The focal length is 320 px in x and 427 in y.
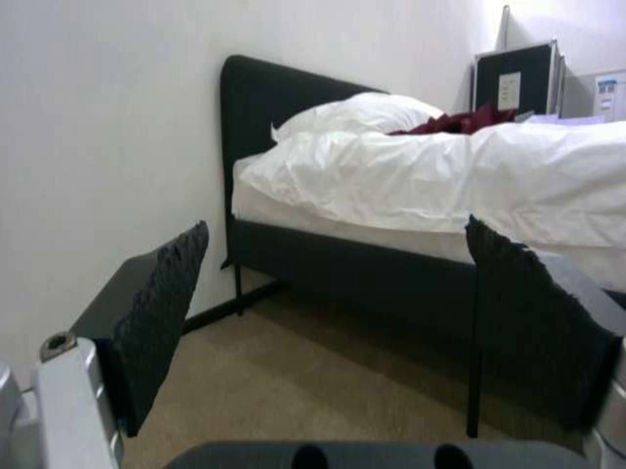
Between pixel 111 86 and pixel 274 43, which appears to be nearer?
pixel 111 86

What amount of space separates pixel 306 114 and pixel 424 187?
699mm

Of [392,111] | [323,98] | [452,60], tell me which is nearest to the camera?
[392,111]

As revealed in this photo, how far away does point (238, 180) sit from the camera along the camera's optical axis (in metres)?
1.235

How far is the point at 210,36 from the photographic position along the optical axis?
118.2cm

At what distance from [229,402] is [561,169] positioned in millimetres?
867

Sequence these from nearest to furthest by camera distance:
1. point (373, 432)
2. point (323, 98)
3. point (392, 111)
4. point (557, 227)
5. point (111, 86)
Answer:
point (557, 227), point (373, 432), point (111, 86), point (392, 111), point (323, 98)

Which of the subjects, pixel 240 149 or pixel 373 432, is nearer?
pixel 373 432

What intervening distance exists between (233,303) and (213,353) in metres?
0.277

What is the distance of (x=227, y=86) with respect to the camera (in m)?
1.220

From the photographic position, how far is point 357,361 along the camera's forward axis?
3.332ft

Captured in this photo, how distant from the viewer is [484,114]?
0.950 m

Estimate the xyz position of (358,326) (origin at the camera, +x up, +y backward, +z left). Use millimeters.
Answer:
(-258, -1216, -170)

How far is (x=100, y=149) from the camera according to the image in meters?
0.952

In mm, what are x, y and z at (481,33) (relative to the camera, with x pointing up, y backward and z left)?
(1755, -3662, -1940)

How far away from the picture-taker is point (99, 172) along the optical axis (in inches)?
37.63

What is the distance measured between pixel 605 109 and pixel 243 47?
138.25 inches

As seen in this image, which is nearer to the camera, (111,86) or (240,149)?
(111,86)

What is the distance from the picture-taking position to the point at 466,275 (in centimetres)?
70.4

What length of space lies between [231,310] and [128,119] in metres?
0.665

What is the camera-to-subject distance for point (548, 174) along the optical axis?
59.1cm

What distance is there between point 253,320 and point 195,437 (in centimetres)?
53.7

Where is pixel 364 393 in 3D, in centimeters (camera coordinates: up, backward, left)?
(-33.0, -88.8, -14.1)
